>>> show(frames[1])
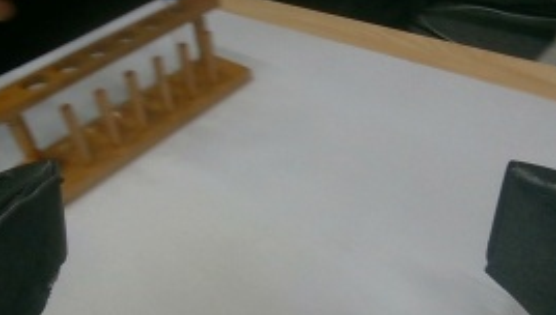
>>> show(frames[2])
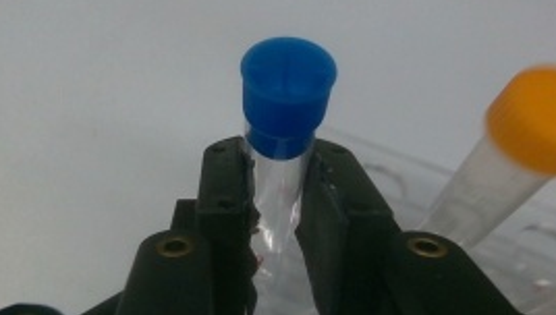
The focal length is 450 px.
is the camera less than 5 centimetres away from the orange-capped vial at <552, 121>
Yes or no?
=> No
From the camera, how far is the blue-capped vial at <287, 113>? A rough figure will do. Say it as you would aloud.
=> Seven centimetres
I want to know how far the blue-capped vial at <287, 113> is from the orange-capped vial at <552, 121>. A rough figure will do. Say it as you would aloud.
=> Six centimetres
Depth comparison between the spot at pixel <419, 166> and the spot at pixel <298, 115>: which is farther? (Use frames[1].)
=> The spot at pixel <298, 115>
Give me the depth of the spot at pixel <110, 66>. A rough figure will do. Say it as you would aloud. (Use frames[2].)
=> Twenty-five centimetres
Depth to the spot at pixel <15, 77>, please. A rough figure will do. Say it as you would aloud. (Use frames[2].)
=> Twenty-four centimetres
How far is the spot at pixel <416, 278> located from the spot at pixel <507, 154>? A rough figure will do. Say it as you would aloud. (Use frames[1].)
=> Fifteen centimetres
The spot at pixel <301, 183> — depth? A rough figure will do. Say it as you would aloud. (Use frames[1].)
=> Thirty-six centimetres
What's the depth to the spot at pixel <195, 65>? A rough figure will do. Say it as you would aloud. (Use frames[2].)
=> Twenty-six centimetres
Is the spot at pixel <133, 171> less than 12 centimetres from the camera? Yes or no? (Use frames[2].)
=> No
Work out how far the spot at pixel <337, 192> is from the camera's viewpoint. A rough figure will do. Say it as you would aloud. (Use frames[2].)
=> Eight centimetres
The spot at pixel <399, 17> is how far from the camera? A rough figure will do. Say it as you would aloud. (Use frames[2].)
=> Twenty-nine centimetres
